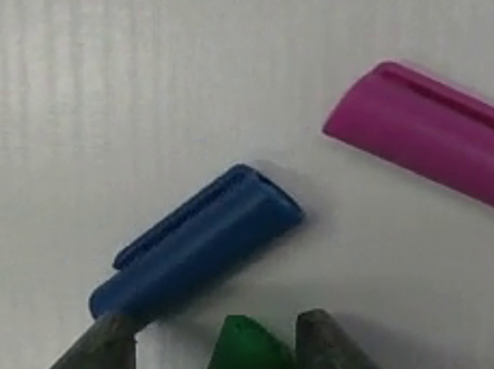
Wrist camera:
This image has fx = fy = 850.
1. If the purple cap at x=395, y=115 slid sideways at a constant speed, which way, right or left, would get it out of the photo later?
left
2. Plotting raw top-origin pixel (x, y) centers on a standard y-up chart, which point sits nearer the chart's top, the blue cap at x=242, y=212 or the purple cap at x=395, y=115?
the blue cap
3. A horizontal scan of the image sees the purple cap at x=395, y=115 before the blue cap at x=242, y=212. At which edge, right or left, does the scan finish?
left
